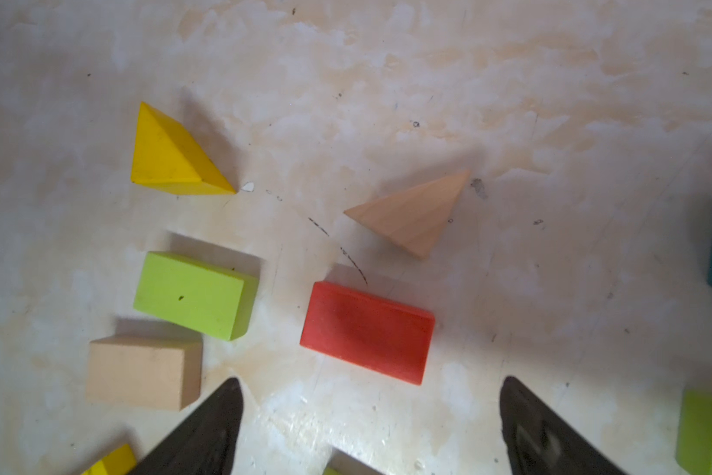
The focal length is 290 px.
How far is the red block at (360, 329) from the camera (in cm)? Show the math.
Real size ≈ 5.9 cm
Edge pixels: (306, 314), (428, 349)
Size in pixels = √((428 - 306)² + (349 - 314)²) = 127 px
Distance = focal length · real size / size in pixels = 290 · 5.9 / 127 = 13.5 cm
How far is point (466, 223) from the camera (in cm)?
14.8
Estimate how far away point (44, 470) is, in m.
0.172
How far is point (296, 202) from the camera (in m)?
0.163
